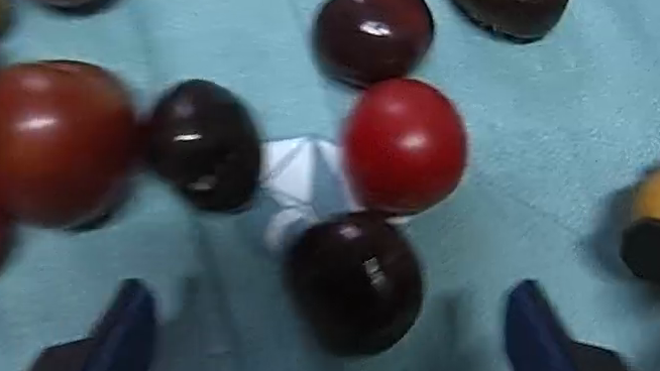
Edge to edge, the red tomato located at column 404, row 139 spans 1.1 inches.
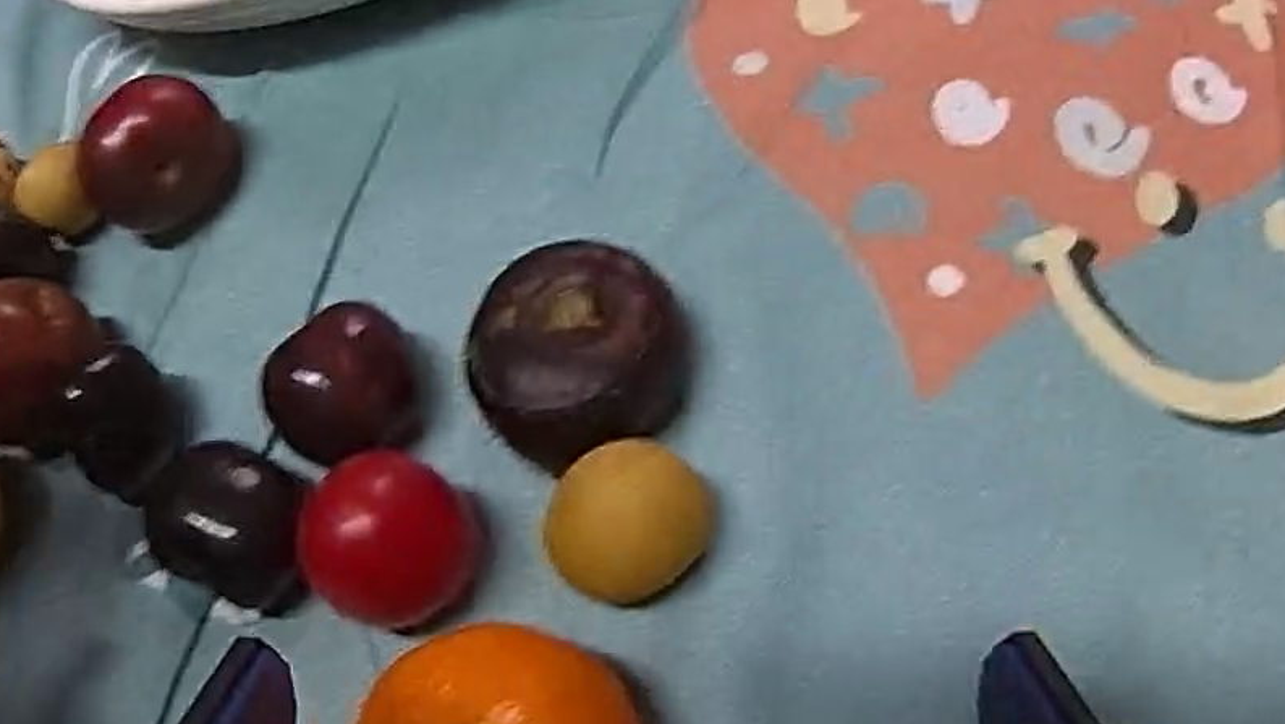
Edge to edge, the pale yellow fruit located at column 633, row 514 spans 1.1 inches.
